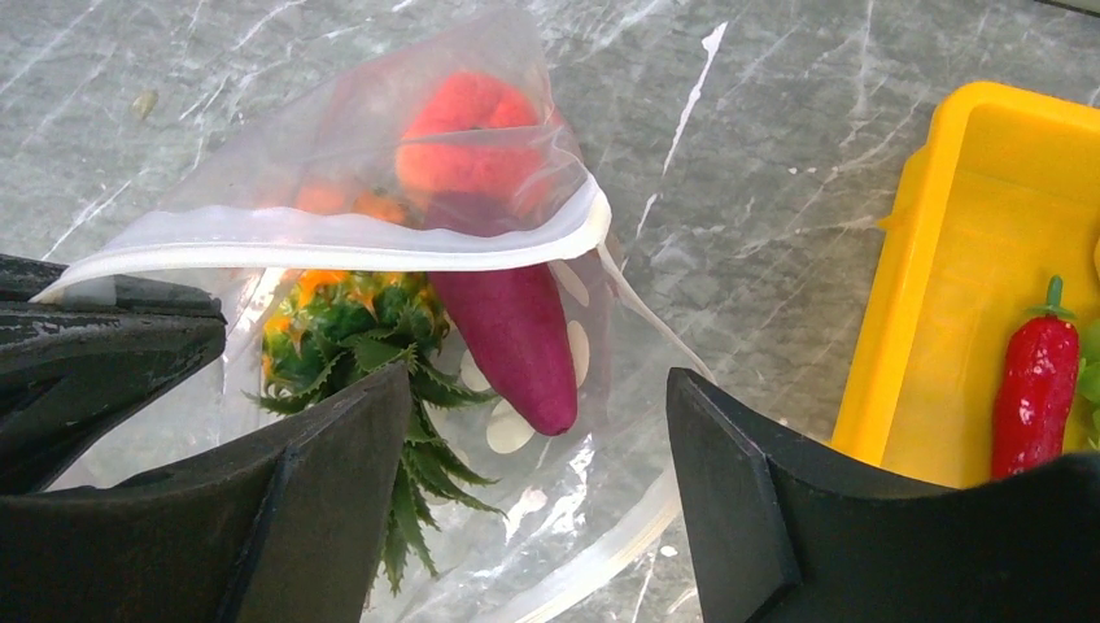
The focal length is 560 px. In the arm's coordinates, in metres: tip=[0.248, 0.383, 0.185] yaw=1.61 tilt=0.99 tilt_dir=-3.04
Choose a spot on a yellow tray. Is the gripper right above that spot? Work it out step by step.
Yellow tray: pixel (991, 226)
Where the gripper would land: (563, 377)
Offset right in the picture ≈ 0.233 m
Offset up in the picture ≈ 0.084 m
Picture right, in the arm's axes = (cos(yaw), sin(yaw)) = (cos(1.61), sin(1.61)) = (-0.039, 0.999)
Picture up, in the arm's axes = (-sin(yaw), cos(yaw)) = (-0.999, -0.039)
Move = offset right × picture right + offset up × picture up = 0.233 × (-0.039, 0.999) + 0.084 × (-0.999, -0.039) = (-0.093, 0.229) m
Target = tip + move = (0.248, 0.383) + (-0.093, 0.229) = (0.155, 0.612) m
Distance to move = √((-0.093)² + 0.229²) = 0.247 m
Lined up (within 0.02 m)? 0.247 ≥ 0.02, so no
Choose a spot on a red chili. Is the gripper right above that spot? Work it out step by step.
Red chili: pixel (1033, 403)
Where the gripper would land: (563, 377)
Offset right in the picture ≈ 0.231 m
Offset up in the picture ≈ -0.013 m
Picture right, in the arm's axes = (cos(yaw), sin(yaw)) = (cos(1.61), sin(1.61)) = (-0.039, 0.999)
Picture up, in the arm's axes = (-sin(yaw), cos(yaw)) = (-0.999, -0.039)
Move = offset right × picture right + offset up × picture up = 0.231 × (-0.039, 0.999) + (-0.013) × (-0.999, -0.039) = (0.004, 0.231) m
Target = tip + move = (0.248, 0.383) + (0.004, 0.231) = (0.252, 0.614) m
Distance to move = √(0.004² + 0.231²) = 0.231 m
Lined up (within 0.02 m)? 0.231 ≥ 0.02, so no
